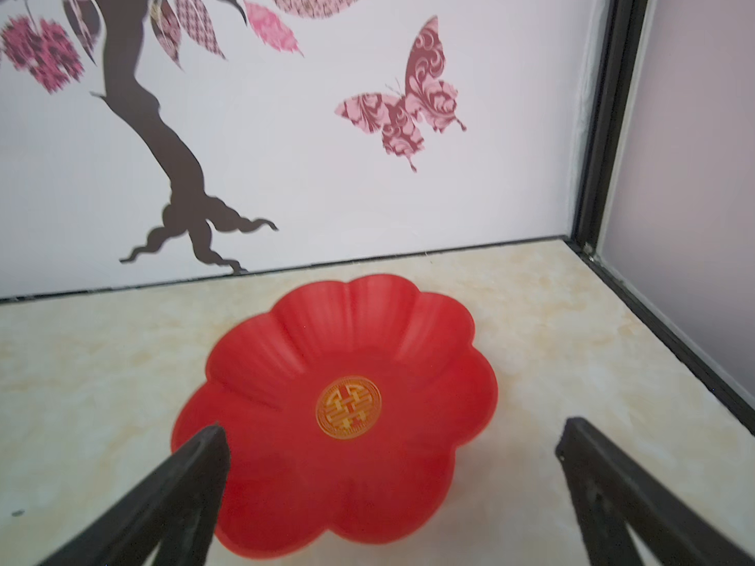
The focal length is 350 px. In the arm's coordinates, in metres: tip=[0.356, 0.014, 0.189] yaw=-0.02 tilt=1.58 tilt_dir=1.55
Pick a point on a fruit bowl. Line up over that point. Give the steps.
Fruit bowl: at (342, 333)
Where the gripper would land: below the image
Gap right in the image ≈ -0.077 m
Gap up in the image ≈ 0.243 m
Image right, in the arm's axes = (cos(yaw), sin(yaw)) = (cos(-0.02), sin(-0.02)) = (1.000, -0.020)
Image up, in the arm's axes = (-sin(yaw), cos(yaw)) = (0.020, 1.000)
Move = gap right × image right + gap up × image up = -0.077 × (1.000, -0.020) + 0.243 × (0.020, 1.000) = (-0.072, 0.245) m
Target = tip + move = (0.356, 0.014) + (-0.072, 0.245) = (0.284, 0.259) m
Length of the move = √((-0.072)² + 0.245²) = 0.255 m
Lined up to begin with (within 0.02 m)? 0.255 ≥ 0.02, so no
